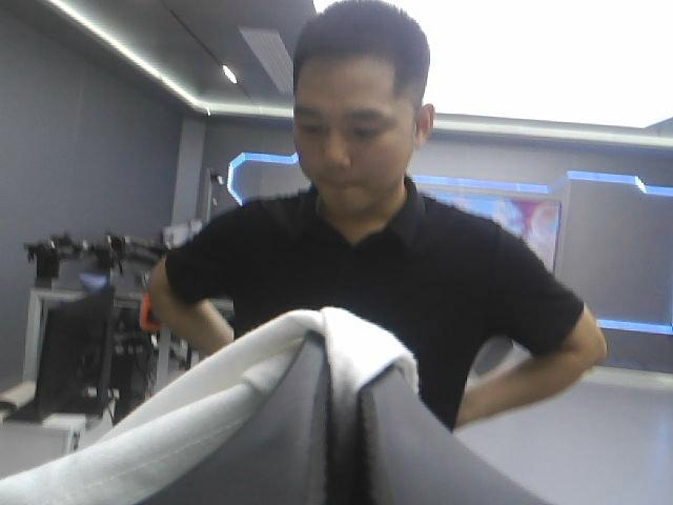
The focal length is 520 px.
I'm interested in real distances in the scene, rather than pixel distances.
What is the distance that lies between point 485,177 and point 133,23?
342.0 centimetres

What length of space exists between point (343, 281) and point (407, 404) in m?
0.641

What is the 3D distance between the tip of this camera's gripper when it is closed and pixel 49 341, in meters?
1.929

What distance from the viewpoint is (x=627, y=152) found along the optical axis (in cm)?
508.2

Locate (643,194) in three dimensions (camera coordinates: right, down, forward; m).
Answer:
(2.987, -0.329, 5.093)

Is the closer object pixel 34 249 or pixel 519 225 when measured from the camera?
pixel 34 249

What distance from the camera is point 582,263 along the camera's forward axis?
5119 mm

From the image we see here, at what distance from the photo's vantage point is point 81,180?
380.5cm

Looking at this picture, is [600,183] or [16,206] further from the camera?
[600,183]

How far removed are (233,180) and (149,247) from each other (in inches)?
103.86

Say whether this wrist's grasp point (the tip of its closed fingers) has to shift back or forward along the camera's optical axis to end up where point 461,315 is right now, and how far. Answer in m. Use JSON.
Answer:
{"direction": "forward", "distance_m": 0.597}

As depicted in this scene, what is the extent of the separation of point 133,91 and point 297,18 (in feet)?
6.862

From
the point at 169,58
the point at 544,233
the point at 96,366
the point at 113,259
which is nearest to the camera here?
the point at 96,366

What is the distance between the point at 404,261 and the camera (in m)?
0.713

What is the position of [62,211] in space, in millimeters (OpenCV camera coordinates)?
(-1890, -111, 3632)

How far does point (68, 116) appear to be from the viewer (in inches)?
141.91

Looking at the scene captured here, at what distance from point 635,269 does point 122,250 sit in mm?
4641

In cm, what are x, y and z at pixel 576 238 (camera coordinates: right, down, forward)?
(236.5, 10.1, 512.5)

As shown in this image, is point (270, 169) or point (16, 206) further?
point (270, 169)

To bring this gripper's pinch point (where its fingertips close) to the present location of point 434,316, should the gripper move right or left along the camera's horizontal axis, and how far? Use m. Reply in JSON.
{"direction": "right", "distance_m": 0.135}

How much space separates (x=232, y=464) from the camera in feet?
0.222

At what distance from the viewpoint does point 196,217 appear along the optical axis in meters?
5.461

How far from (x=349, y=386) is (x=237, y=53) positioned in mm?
3739

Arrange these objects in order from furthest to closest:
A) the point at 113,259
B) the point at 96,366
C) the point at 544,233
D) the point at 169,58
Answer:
the point at 544,233
the point at 169,58
the point at 113,259
the point at 96,366

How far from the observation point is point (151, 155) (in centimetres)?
481.9

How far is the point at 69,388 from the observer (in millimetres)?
1930

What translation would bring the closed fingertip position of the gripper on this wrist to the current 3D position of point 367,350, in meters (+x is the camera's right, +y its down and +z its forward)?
(0.005, -0.007, -0.018)
